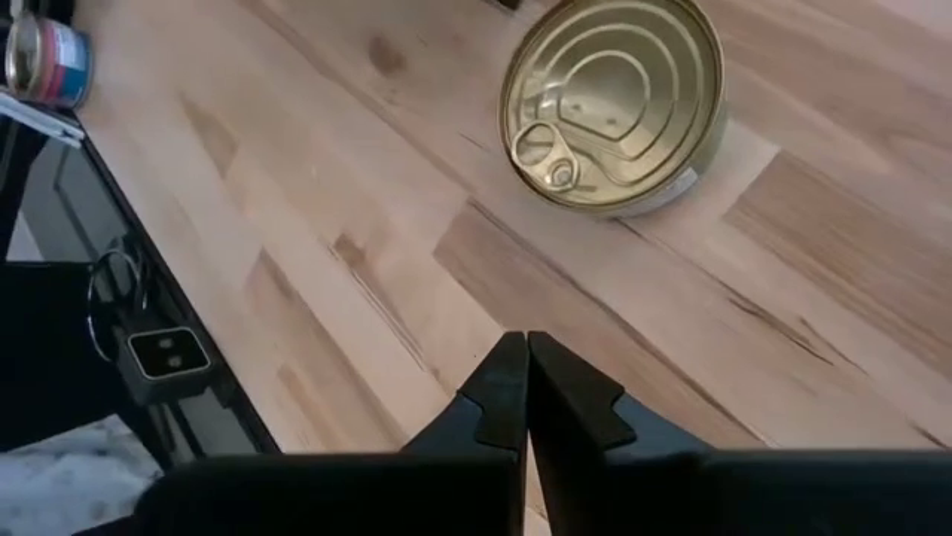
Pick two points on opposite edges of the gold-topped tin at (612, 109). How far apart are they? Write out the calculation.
Real span ≈ 8.5 cm
Opposite edges: (499, 109), (722, 109)
Apparent span = 722 - 499 = 223 px
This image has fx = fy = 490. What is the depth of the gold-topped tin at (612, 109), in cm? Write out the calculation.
Depth = focal length × real span / apparent span = 490 × 8.5 / 223 = 18.7 cm
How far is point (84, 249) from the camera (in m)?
2.110
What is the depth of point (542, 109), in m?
0.195
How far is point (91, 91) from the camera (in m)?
0.486
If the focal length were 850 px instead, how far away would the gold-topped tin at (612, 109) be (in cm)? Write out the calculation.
Depth = focal length × real span / apparent span = 850 × 8.5 / 223 = 32.4 cm
